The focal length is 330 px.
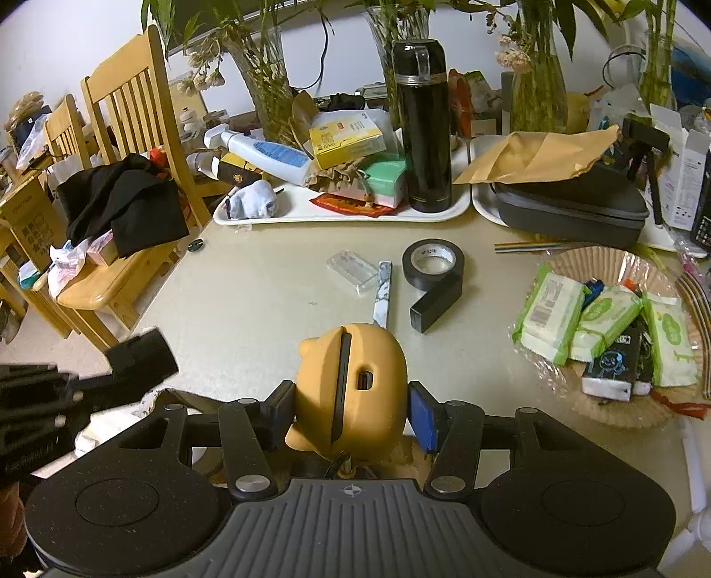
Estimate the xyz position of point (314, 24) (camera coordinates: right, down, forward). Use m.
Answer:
(-0.119, -0.905, 0.770)

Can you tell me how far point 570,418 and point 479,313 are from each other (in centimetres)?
14.5

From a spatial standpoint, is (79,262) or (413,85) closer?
(413,85)

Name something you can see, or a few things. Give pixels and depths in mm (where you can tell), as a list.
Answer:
- clear plastic box [351,271]
- black flask [422,125]: 351 mm
- white tray [338,214]: 479 mm
- patterned flat stick [383,294]: 360 mm
- black block [436,303]: 316 mm
- rounded yellow case [351,383]: 131 mm

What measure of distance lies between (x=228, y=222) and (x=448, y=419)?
19.86 inches

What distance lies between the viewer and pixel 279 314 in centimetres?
38.6

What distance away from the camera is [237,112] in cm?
104.6

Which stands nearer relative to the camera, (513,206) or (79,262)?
(513,206)

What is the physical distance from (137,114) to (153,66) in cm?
19.5

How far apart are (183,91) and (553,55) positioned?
52.5 cm

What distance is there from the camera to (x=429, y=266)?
383 mm

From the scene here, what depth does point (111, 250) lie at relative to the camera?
603 millimetres

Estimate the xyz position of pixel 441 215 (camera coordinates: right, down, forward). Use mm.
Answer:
(118, -122, 417)

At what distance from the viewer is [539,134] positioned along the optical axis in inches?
12.51

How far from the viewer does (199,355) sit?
369 mm

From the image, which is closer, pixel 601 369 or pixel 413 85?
pixel 601 369

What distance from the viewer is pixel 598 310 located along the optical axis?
0.257 metres

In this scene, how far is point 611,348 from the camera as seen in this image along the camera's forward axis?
0.752 ft
